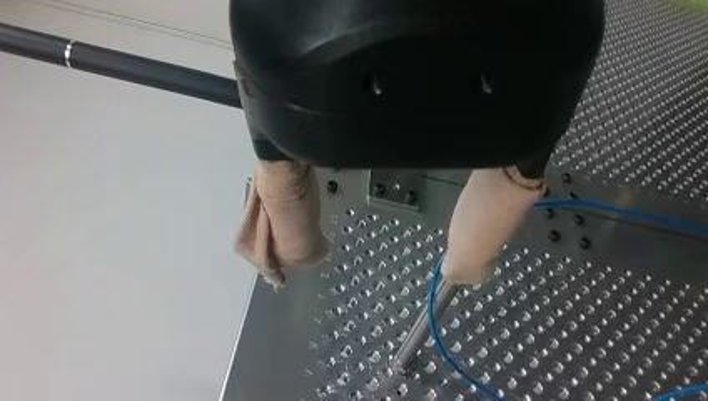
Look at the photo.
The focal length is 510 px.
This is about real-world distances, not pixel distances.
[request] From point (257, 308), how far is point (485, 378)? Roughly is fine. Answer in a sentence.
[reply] They're about 17 cm apart.
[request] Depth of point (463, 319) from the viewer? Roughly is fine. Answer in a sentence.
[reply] I'd estimate 39 cm.
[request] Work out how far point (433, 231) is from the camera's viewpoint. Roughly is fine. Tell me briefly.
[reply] Looks like 45 cm.
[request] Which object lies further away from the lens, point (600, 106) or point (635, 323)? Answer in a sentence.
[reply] Point (600, 106) is farther.
